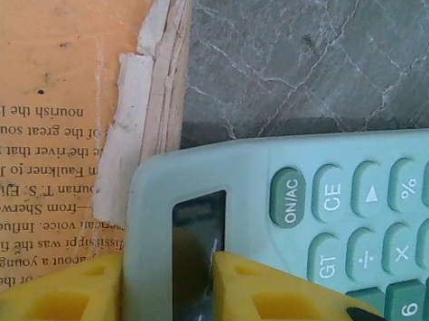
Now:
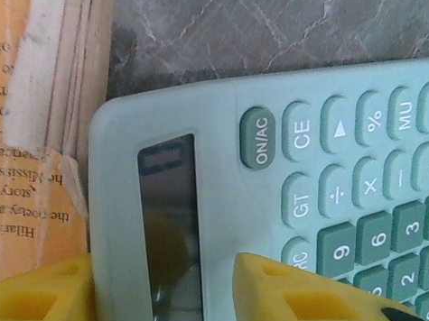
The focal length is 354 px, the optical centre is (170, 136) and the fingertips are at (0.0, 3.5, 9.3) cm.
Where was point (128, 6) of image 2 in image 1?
[213, 113]
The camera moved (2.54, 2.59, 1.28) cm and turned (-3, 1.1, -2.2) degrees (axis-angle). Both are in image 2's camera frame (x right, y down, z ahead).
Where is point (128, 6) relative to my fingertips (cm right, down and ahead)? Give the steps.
In image 1: (213, 113)
Lens distortion: small
With the camera's turn undone = (213, 113) rotated by (3, -1.1, 2.2) degrees = (208, 96)
Disparity in y = 96 - 6 = 90 px
Pixels from centre = 96 - 136 = -40 px
Depth = (focal length × move down - pixels from centre × move ahead) / disparity = (354 × 2.59 - (-40) × 1.28) / 90 = (916.86 - (-51.2)) / 90 = 968.06 / 90 = 10.8 cm
Right of the camera = (x - centre x) × depth / focal length = (128 - 170) × 10.8 / 354 = -1.3 cm
Down from the camera = (y - centre y) × depth / focal length = (6 - 136) × 10.8 / 354 = -4.0 cm
From the fingertips = (right, down, depth) - fingertips = (-1.3, -4.0, 10.8) - (0.0, 3.5, 9.3) = (-1.3, -7.5, 1.5) cm
Between the fingers? no
